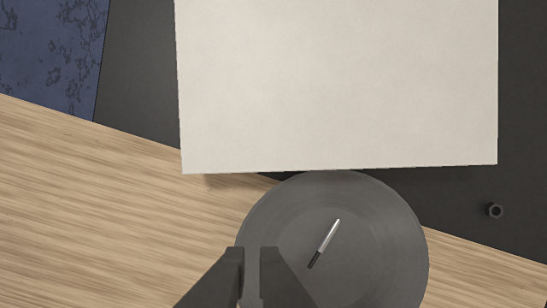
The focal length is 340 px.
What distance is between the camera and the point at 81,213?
29.6cm

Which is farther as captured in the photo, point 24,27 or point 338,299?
point 24,27

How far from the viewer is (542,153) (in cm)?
30.5

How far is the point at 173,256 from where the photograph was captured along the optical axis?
0.30 meters

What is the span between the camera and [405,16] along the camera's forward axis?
0.23 metres

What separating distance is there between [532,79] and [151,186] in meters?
0.35

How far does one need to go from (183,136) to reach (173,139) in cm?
7.0

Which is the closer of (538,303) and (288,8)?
(288,8)

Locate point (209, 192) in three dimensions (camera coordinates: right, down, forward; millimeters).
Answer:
(-57, 34, 298)

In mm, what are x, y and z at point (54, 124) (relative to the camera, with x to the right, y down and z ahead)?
(-191, -26, 291)

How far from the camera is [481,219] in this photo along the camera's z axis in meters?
0.31

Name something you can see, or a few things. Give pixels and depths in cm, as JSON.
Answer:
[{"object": "nut", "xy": [497, 212], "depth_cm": 30.3}, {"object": "plug", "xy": [325, 240], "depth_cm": 29.2}, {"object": "plate", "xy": [357, 253], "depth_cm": 30.0}, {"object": "box", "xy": [336, 84], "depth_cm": 23.1}]

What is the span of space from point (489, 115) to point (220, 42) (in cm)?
19.4

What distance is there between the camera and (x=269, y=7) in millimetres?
227

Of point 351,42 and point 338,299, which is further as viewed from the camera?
point 338,299

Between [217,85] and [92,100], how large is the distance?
29.03 inches

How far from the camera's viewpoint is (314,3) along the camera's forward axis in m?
0.23

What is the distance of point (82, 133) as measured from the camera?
11.52 inches
